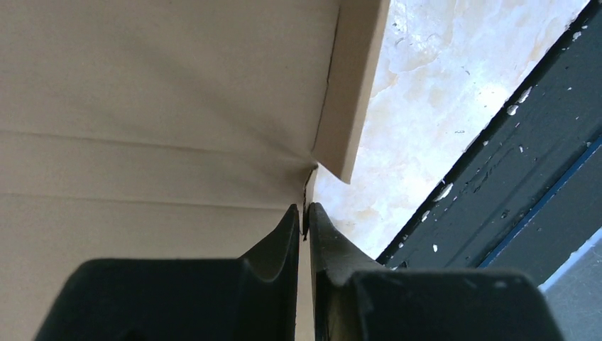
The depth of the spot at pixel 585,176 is 7.4 in.
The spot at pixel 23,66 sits 5.0 in from the camera.
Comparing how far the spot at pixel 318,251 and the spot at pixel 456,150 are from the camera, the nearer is the spot at pixel 318,251.
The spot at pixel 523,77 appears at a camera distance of 6.5 in.
